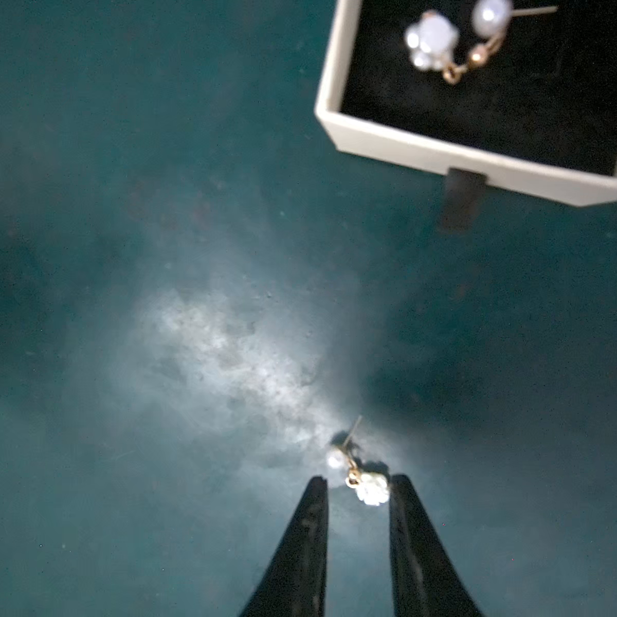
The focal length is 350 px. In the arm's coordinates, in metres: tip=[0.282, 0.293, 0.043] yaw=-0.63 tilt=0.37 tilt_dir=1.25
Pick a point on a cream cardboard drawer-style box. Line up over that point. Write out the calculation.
Cream cardboard drawer-style box: pixel (363, 138)
Spot straight below the gripper: (367, 441)
Offset right in the image ≈ -0.001 m
Offset up in the image ≈ 0.091 m
Image right, in the arm's axes = (cos(yaw), sin(yaw)) = (cos(-0.63), sin(-0.63)) = (0.808, -0.589)
Image up, in the arm's axes = (-sin(yaw), cos(yaw)) = (0.589, 0.808)
Move = offset right · image right + offset up · image up = -0.001 · (0.808, -0.589) + 0.091 · (0.589, 0.808) = (0.053, 0.074) m
New position = tip + move = (0.282, 0.293) + (0.053, 0.074) = (0.335, 0.367) m
Length of the move = √(0.053² + 0.074²) = 0.091 m
Lined up before the move (within 0.02 m)? 0.091 ≥ 0.02, so no
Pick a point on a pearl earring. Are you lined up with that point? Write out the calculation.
Pearl earring: pixel (432, 35)
Spot straight below the gripper: (367, 441)
Offset right in the image ≈ 0.016 m
Offset up in the image ≈ 0.114 m
Image right, in the arm's axes = (cos(yaw), sin(yaw)) = (cos(-0.63), sin(-0.63)) = (0.808, -0.589)
Image up, in the arm's axes = (-sin(yaw), cos(yaw)) = (0.589, 0.808)
Move = offset right · image right + offset up · image up = 0.016 · (0.808, -0.589) + 0.114 · (0.589, 0.808) = (0.080, 0.083) m
New position = tip + move = (0.282, 0.293) + (0.080, 0.083) = (0.362, 0.376) m
Length of the move = √(0.080² + 0.083²) = 0.115 m
Lined up (within 0.02 m)? 0.115 ≥ 0.02, so no
